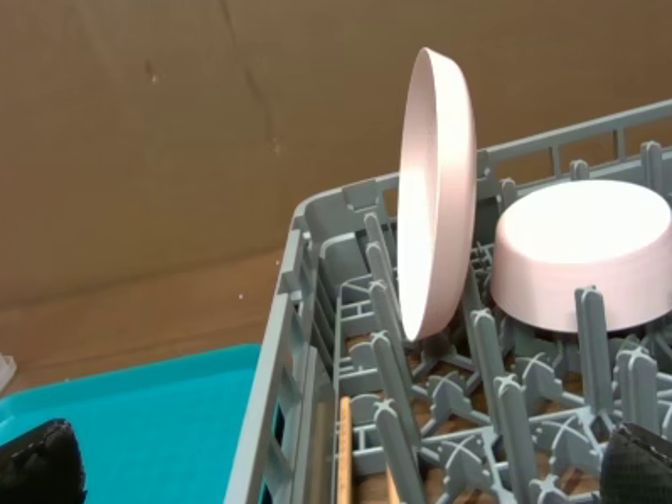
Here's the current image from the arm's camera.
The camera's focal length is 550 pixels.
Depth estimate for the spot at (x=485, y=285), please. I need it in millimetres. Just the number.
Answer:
401
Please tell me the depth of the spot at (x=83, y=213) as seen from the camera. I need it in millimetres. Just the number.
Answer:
660
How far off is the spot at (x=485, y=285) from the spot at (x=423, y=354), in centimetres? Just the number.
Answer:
7.4
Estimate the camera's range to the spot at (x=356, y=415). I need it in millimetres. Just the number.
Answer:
335
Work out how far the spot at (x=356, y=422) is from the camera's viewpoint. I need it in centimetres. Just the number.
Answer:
33.6
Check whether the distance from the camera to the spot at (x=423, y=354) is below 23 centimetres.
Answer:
No.
